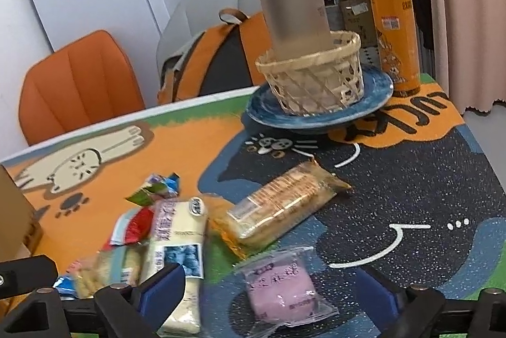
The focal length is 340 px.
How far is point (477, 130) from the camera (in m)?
1.43
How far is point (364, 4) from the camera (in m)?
2.46
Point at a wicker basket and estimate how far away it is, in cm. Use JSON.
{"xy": [314, 77], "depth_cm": 30.6}
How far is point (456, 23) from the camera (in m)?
1.21
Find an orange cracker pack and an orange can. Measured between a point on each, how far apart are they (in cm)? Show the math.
Orange cracker pack: pixel (282, 200), depth ≈ 24.7 cm
Orange can: pixel (394, 18), depth ≈ 31.5 cm
Difference in the image plane ≈ 22.6 cm
Depth difference = 31.5 − 24.7 = 6.8 cm
Straight-line distance = √(difference in the image plane² + depth difference²) = √(22.6² + 6.8²) = 23.6 cm
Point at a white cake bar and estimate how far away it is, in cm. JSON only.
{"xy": [181, 226], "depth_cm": 24.7}
